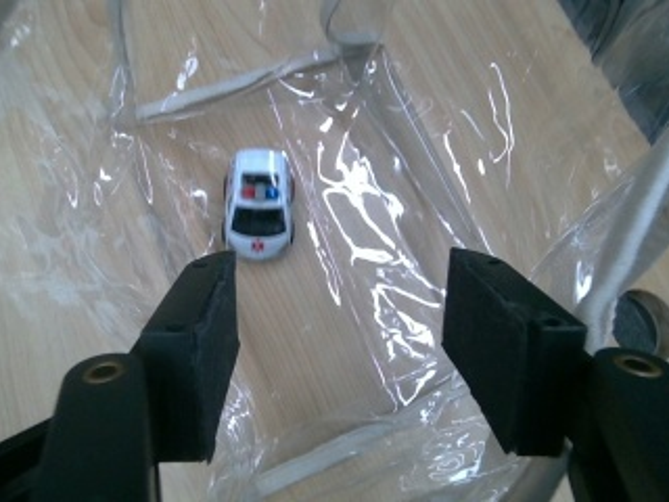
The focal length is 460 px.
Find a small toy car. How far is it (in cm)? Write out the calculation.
Location: (260, 187)
Edge pixels: (258, 149), (258, 258)
Size in pixels = 258 - 149 = 109 px
Actual size ≈ 6.6 cm
Distance = focal length * actual size / size in pixels = 460 * 6.6 / 109 = 27.9 cm
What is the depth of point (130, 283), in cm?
27.0
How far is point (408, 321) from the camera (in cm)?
28.1
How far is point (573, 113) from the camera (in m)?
0.336
